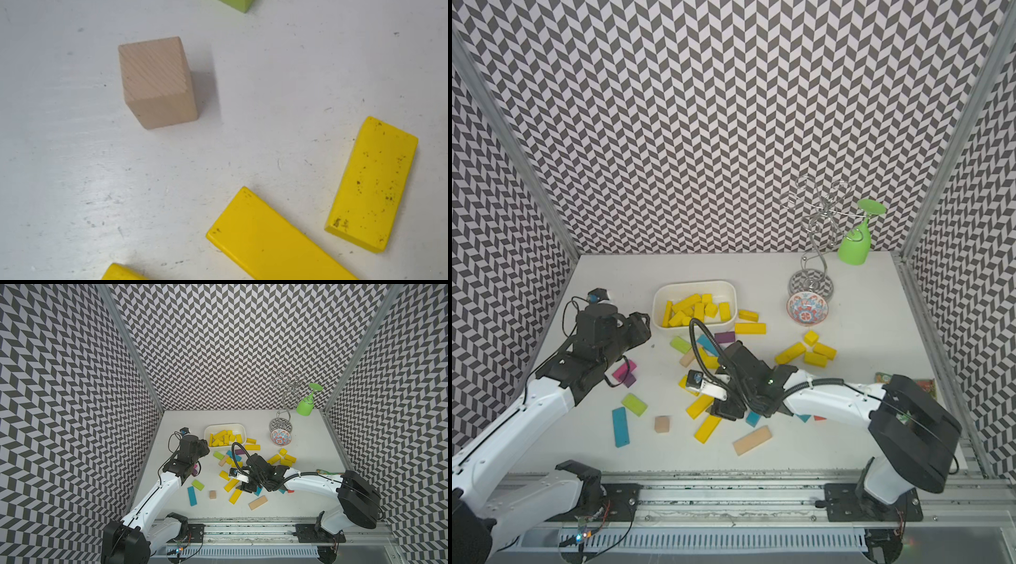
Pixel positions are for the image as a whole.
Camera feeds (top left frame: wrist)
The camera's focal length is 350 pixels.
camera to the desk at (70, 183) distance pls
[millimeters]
approximately 187 mm
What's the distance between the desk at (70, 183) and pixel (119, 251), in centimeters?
approximately 4.1 cm
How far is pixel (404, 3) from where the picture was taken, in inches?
approximately 8.8 in
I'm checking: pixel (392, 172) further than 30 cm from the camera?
no
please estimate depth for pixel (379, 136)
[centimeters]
approximately 17.9 cm
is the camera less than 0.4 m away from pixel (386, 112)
yes
